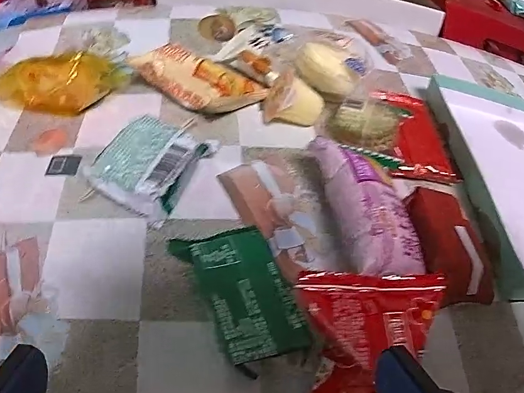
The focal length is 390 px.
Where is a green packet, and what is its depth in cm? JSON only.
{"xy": [254, 309], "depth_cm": 18.1}
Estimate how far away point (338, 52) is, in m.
0.27
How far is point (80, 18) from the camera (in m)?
0.38
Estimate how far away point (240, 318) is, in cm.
17.8
